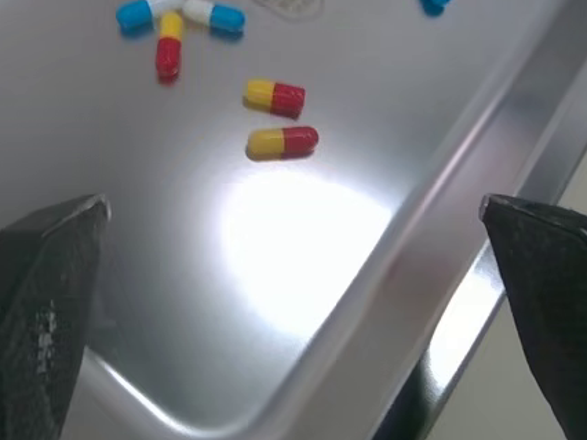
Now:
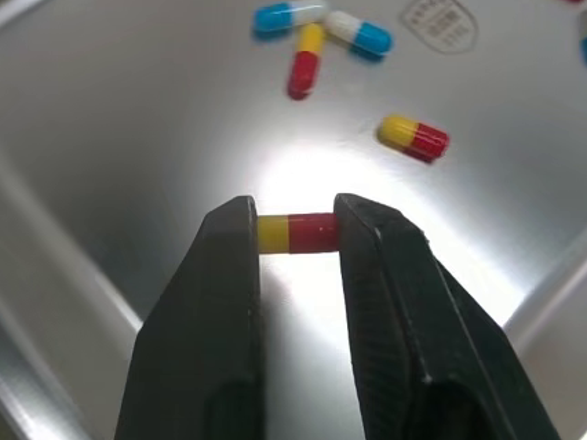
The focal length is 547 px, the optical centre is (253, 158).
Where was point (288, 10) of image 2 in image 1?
[147, 4]
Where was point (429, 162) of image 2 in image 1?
[293, 116]
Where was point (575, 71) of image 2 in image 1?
[412, 19]
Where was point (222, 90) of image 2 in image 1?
[96, 85]
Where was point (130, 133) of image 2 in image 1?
[13, 136]
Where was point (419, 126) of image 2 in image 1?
[276, 85]
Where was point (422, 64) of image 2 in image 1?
[277, 34]
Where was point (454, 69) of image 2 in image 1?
[306, 34]
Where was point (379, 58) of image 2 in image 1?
[238, 35]
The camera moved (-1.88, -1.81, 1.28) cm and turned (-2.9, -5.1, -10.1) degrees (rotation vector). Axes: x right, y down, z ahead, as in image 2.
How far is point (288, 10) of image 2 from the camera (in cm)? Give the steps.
Same point in image 1: (147, 4)
Lens distortion: small
With the camera's turn undone = (147, 4) rotated by (2.9, 5.1, 10.1) degrees = (226, -36)
Disparity in x = 226 - 288 = -62 px
Pixels from centre = 226 - 253 = -27 px
Depth = (focal length · move right - pixels from centre · move ahead) / disparity = (547 · (-1.88) - (-27) · 1.28) / (-62) = (-1028.36 - (-34.56)) / (-62) = -993.8 / (-62) = 16.0 cm
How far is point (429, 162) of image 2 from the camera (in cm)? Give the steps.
Same point in image 1: (293, 116)
Lens distortion: small
With the camera's turn undone = (293, 116) rotated by (2.9, 5.1, 10.1) degrees = (352, 100)
Disparity in x = 352 - 429 = -77 px
Pixels from centre = 352 - 253 = 99 px
Depth = (focal length · move right - pixels from centre · move ahead) / disparity = (547 · (-1.88) - 99 · 1.28) / (-77) = (-1028.36 - 126.72) / (-77) = -1155.08 / (-77) = 15.0 cm
